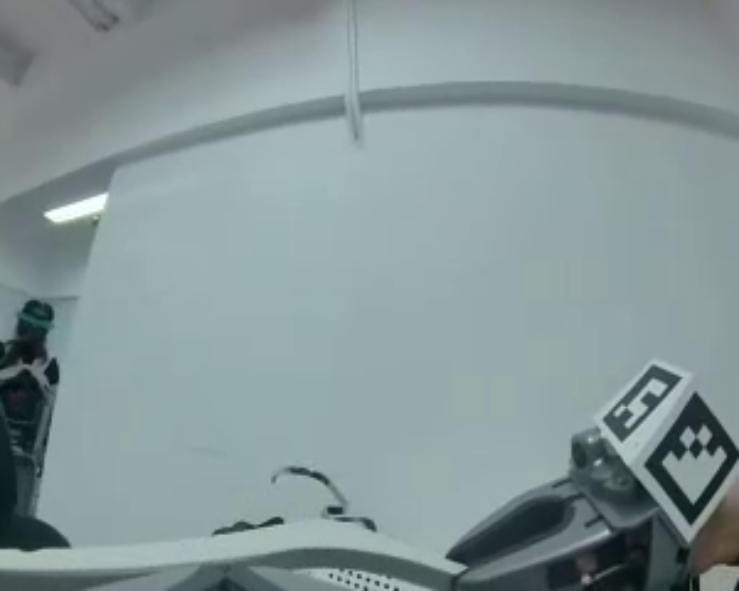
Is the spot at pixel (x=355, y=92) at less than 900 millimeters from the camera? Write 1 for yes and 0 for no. 0
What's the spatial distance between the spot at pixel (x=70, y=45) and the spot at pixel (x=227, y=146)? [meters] approximately 2.105 meters
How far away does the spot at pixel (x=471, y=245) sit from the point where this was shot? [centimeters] approximately 99.7 centimeters
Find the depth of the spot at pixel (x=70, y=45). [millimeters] approximately 1946 millimeters
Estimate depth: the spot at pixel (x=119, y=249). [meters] approximately 1.186 meters
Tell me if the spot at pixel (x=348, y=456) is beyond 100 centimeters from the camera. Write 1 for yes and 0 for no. 0
